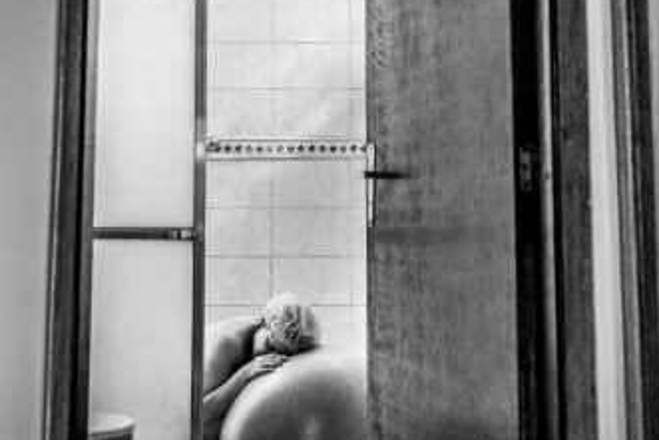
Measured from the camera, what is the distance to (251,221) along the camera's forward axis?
158 inches

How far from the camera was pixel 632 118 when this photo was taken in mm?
1506

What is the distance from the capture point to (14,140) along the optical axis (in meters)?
1.61

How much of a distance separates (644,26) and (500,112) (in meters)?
0.29

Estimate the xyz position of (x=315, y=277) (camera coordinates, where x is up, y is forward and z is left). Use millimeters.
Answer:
(-241, 4023, 60)

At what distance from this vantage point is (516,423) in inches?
64.4

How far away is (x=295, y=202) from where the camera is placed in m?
4.01

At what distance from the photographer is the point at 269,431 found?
329 centimetres

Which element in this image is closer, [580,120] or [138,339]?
[580,120]

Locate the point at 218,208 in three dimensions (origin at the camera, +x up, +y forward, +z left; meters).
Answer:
(0.05, 4.02, 0.47)

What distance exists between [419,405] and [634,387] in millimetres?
616

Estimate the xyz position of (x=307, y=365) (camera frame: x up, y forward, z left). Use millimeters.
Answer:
(-518, 3440, 80)

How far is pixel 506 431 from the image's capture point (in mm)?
1664

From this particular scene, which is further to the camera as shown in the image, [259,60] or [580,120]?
[259,60]

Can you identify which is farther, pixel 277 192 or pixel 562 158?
pixel 277 192

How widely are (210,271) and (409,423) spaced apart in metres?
2.07

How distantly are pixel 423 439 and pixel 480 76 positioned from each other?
769 millimetres

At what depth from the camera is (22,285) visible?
5.25ft

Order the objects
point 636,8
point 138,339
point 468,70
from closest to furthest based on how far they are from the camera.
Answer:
point 636,8 → point 468,70 → point 138,339

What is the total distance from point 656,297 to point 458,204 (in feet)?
1.48

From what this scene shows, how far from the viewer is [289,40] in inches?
157

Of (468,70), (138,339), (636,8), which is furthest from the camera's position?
(138,339)

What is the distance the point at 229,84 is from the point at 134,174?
72 cm
